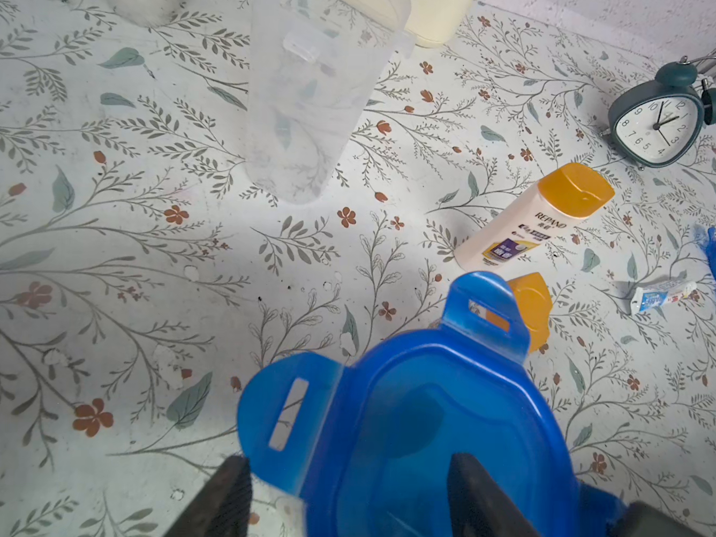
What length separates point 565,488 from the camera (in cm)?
10.2

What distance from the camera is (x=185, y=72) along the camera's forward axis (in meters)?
0.29

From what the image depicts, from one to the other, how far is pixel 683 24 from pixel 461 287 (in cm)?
76.0

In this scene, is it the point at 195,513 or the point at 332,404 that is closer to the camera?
the point at 195,513

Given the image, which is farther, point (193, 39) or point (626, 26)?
point (626, 26)

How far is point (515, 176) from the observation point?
37.3 cm

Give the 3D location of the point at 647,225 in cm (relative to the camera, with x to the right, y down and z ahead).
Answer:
(33.4, -4.7, 41.5)

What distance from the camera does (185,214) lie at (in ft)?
0.82

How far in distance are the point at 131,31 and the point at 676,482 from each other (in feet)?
1.86

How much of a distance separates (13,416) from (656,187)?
0.64 m

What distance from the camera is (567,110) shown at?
0.45m

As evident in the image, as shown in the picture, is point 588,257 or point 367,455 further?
point 588,257

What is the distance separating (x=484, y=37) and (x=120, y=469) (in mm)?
529

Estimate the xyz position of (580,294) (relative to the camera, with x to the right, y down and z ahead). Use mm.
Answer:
(212, 23, 342)

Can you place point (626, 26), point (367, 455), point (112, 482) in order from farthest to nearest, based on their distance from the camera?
point (626, 26), point (112, 482), point (367, 455)

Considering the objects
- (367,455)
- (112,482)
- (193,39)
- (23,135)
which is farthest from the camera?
(193,39)

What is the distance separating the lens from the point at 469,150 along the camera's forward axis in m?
0.36

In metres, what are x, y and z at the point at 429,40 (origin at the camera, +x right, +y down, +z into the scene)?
(0.074, -0.223, 0.379)

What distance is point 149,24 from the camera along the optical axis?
11.45 inches

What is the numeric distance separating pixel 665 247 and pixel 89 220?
55.4 cm

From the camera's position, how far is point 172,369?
0.22 meters

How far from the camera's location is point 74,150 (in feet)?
0.80

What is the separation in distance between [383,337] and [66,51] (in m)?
0.30
